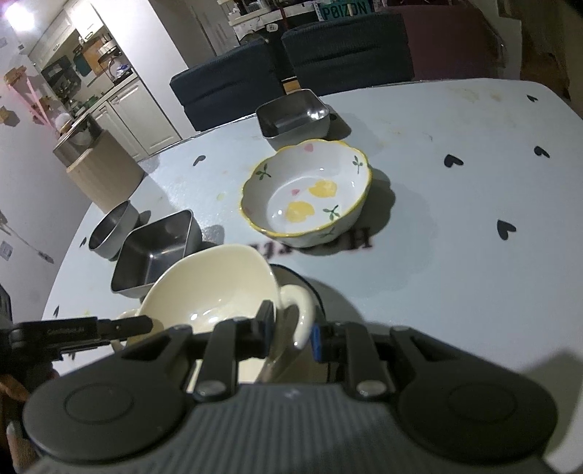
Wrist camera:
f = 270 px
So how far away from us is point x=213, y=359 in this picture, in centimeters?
6.9
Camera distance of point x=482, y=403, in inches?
1.7
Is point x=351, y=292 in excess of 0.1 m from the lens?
Yep
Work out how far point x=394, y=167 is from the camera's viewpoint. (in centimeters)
31.7
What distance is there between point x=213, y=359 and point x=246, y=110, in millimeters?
966
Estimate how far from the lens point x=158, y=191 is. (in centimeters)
48.5
